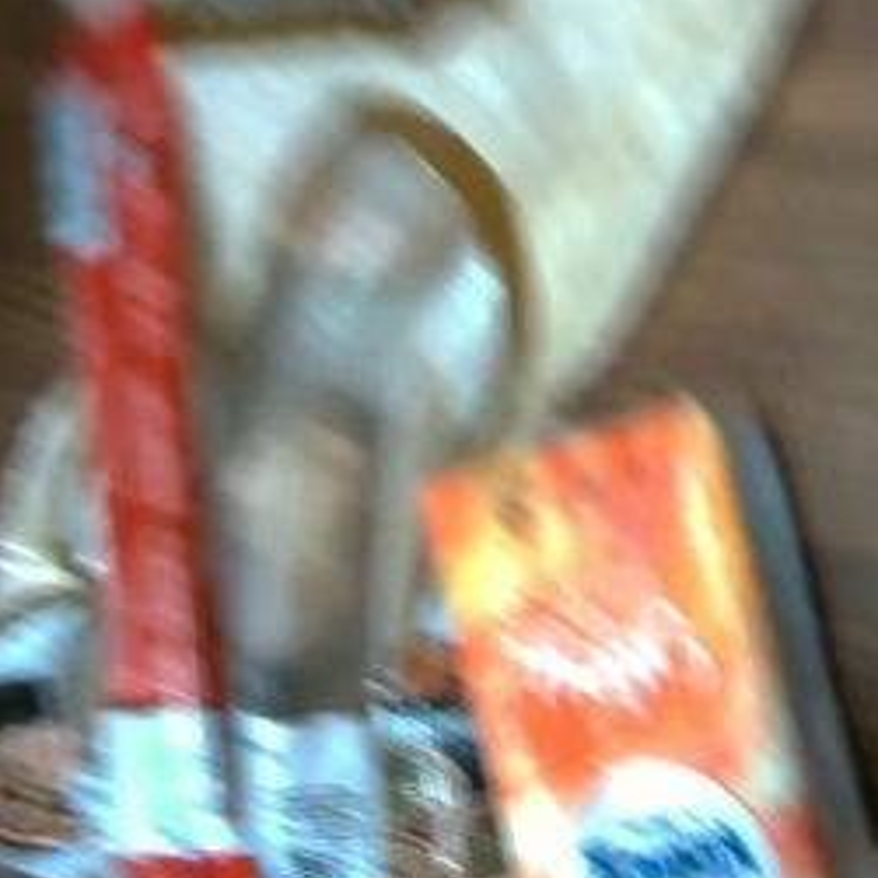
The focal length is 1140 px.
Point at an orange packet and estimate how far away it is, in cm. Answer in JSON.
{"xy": [624, 641], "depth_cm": 16.1}
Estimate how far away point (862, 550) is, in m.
0.173
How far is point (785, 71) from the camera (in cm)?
17.4
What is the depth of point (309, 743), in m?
0.179
